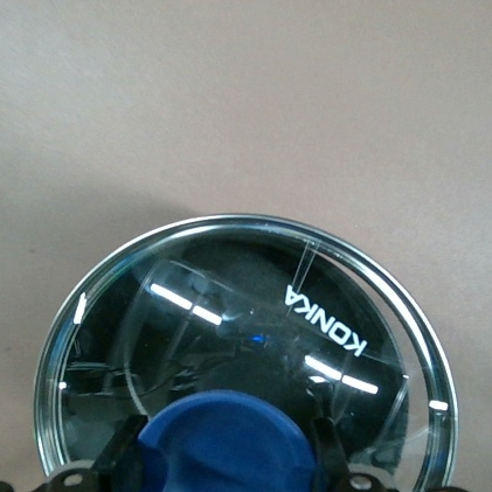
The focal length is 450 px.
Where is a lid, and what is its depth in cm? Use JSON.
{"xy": [265, 309], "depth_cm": 18.7}
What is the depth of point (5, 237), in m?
0.292
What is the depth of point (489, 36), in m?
0.267
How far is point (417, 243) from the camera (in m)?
0.282
